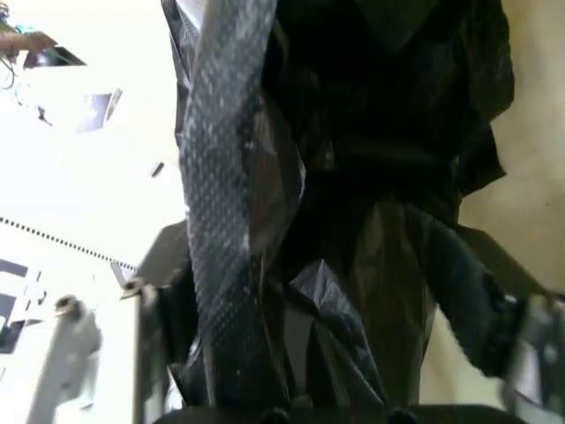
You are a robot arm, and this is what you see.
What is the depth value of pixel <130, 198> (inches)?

~45.0 in

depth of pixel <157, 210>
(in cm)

~120.8 cm

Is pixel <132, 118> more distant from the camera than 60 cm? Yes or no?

Yes

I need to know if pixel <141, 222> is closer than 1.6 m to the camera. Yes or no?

Yes

